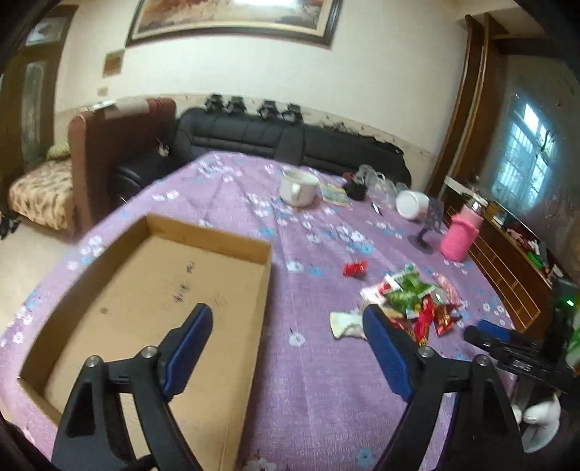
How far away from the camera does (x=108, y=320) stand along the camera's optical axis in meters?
0.175

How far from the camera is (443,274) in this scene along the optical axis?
0.406 metres

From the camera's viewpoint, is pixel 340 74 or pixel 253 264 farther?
pixel 340 74

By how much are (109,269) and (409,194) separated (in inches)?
28.04

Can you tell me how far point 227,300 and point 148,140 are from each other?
5.247 ft

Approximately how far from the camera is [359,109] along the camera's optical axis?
1.462 m

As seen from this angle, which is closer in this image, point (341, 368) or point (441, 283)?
point (341, 368)

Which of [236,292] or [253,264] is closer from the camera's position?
[236,292]

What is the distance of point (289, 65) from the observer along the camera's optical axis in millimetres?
1294

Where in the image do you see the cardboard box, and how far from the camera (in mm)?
(152, 290), 228 mm

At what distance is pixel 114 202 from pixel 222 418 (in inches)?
57.96

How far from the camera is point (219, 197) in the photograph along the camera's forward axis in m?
0.446

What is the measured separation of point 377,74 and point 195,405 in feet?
6.650

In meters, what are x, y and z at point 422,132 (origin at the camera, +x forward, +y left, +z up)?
(1.494, -1.166, 0.978)

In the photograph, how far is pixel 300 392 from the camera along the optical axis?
0.180 m

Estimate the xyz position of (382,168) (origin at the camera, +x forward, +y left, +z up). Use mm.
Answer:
(1495, -712, 572)

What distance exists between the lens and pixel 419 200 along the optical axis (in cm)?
55.9

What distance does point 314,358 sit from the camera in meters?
0.216
